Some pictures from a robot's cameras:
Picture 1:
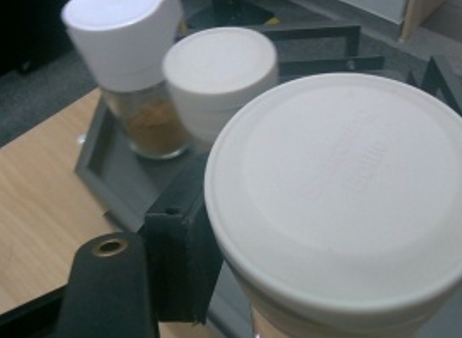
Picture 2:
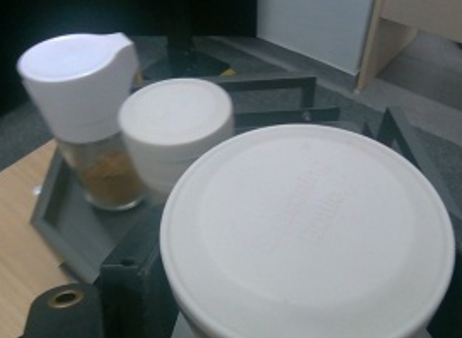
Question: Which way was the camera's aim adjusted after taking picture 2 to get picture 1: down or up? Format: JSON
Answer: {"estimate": "down"}

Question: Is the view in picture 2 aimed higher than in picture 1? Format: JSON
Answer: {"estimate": "yes"}

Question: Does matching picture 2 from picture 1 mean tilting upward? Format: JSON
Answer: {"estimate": "yes"}

